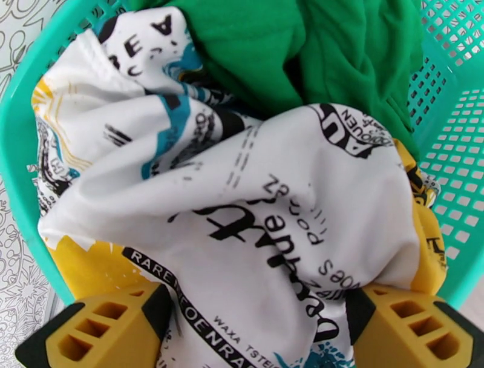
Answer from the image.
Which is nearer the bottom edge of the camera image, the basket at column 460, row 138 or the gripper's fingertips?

the gripper's fingertips

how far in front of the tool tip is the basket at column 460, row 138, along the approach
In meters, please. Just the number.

0.079

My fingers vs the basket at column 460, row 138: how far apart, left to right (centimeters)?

16.1 right

